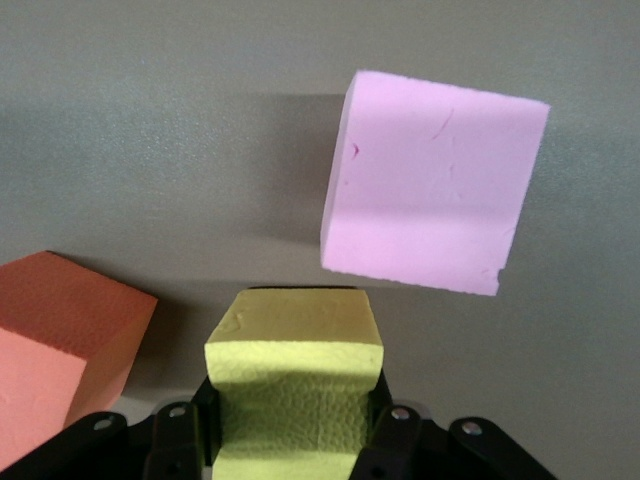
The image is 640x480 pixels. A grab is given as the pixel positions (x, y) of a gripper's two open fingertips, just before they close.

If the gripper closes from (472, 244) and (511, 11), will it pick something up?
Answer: No

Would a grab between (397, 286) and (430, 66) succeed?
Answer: Yes

